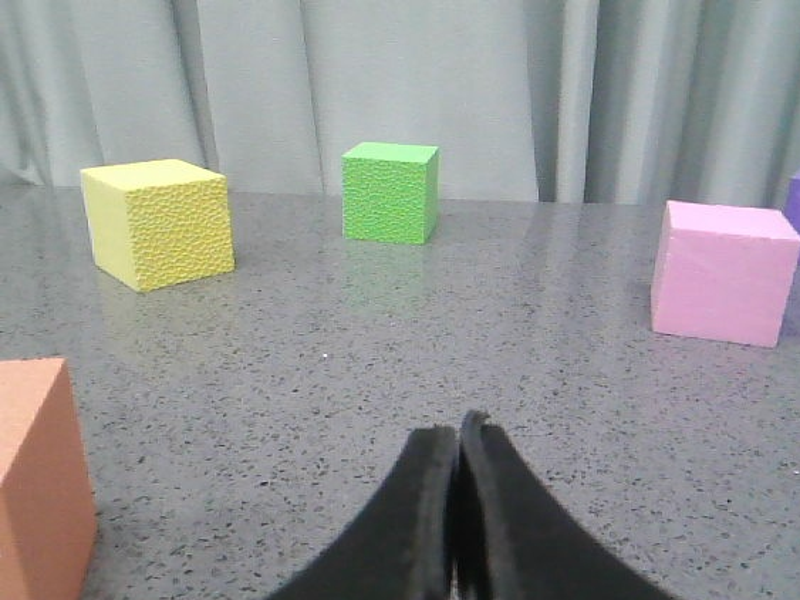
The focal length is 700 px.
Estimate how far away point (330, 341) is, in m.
0.35
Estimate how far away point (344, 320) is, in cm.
37.8
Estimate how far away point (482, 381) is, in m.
0.32
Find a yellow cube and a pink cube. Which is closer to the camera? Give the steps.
Yellow cube: pixel (159, 213), depth ≈ 39.4 cm
Pink cube: pixel (728, 259), depth ≈ 35.6 cm
Depths: 35.6 < 39.4
Answer: pink cube
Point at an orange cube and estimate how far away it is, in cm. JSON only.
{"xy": [46, 489], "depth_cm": 17.6}
